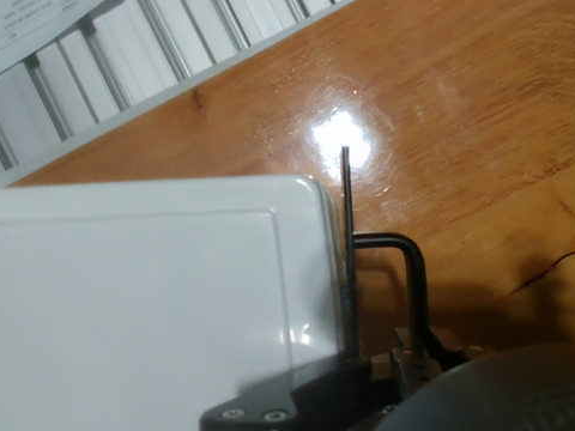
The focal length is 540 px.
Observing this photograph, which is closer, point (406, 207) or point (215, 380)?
point (215, 380)

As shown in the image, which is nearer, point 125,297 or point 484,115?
point 125,297

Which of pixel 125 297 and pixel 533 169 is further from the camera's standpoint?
pixel 533 169

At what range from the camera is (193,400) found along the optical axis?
6.73 inches

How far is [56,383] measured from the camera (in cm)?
17.3

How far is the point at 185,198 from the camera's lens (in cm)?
17.4

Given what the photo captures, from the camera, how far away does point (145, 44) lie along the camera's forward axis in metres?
0.385

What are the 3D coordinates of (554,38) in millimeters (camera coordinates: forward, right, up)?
(352, 178, 118)

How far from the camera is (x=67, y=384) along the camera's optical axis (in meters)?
0.173

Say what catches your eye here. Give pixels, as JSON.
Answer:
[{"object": "thin handle", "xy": [387, 241]}]

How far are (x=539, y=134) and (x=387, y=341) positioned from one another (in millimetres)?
173

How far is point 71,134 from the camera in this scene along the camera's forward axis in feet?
1.282

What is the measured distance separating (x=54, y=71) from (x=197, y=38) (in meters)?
0.102

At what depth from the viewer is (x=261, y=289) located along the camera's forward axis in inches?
6.66

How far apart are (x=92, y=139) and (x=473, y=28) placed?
27.1cm

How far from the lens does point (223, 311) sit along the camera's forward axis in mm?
170

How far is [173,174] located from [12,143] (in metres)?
0.115

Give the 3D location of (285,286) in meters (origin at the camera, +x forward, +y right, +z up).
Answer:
(0.169, -0.001, -0.022)
